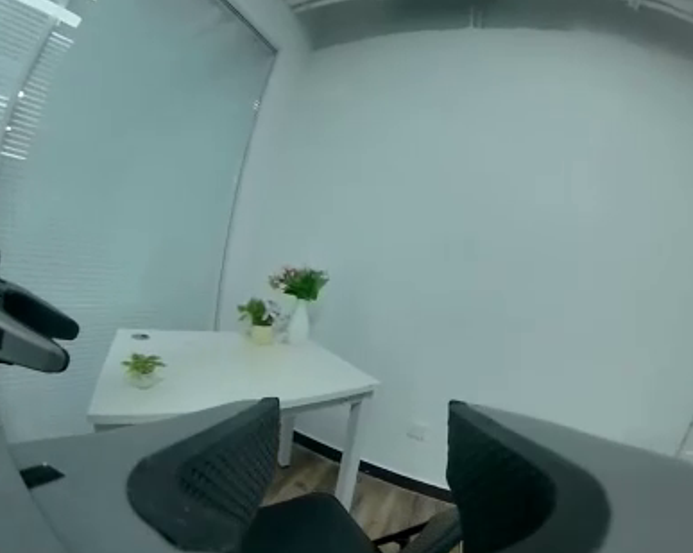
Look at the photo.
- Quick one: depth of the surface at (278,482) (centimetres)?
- 116.1 cm
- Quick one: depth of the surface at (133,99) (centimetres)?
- 79.6 cm
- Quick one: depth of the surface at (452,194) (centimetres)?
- 117.7 cm
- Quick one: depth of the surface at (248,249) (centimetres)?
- 151.1 cm
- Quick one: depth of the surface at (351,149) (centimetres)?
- 141.0 cm
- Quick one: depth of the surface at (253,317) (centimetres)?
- 103.4 cm
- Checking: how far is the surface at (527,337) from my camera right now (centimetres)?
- 101.8 cm
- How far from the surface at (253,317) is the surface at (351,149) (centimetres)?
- 102.3 cm
